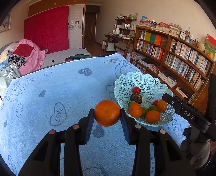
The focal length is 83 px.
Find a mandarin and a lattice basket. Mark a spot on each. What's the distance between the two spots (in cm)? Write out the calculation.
Mandarin: at (107, 112), depth ≈ 10.5 cm
Lattice basket: at (147, 81), depth ≈ 30.1 cm
Offset across the image ≈ 17.0 cm
Depth offset = 30.1 - 10.5 = 19.6 cm
Straight-line distance = sqrt(offset across the image^2 + depth offset^2) = sqrt(17.0^2 + 19.6^2) = 25.9 cm
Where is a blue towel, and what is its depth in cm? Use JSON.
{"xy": [61, 88], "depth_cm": 28.1}
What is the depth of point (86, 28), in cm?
398.3
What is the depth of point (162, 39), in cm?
99.9
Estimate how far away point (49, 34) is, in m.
1.80
